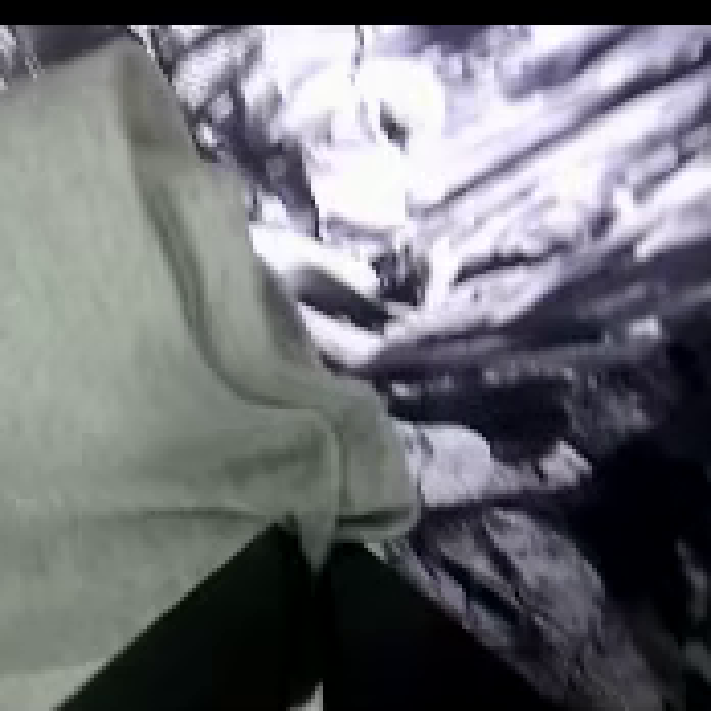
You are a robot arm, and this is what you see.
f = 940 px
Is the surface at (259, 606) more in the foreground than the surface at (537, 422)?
Yes
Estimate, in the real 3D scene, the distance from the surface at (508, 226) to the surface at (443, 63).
0.036 m
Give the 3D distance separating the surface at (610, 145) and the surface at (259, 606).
0.124 m
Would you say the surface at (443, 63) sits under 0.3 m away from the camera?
Yes
